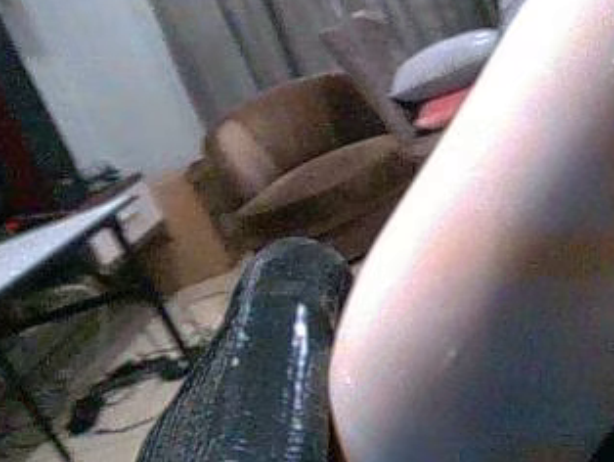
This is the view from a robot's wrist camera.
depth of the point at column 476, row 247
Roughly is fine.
0.06 meters

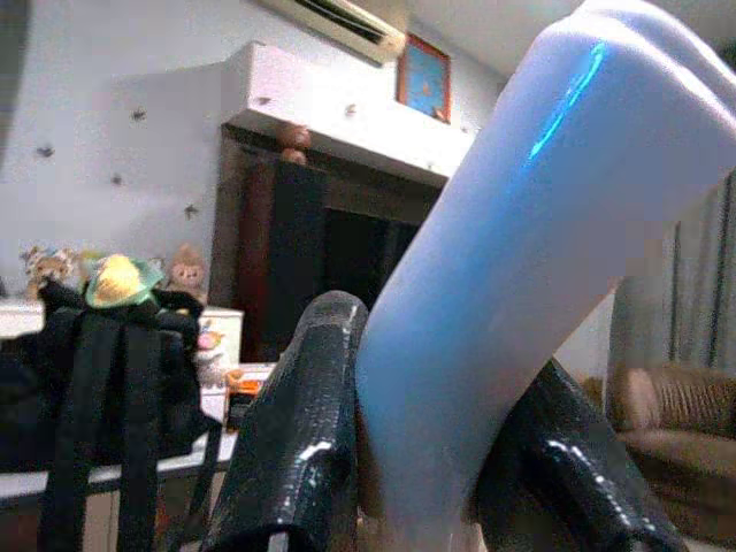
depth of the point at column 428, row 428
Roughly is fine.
0.06 meters

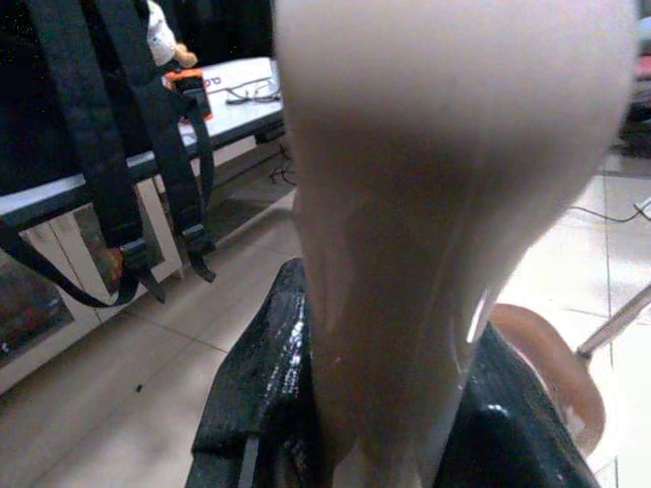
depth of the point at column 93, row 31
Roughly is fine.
0.40 meters

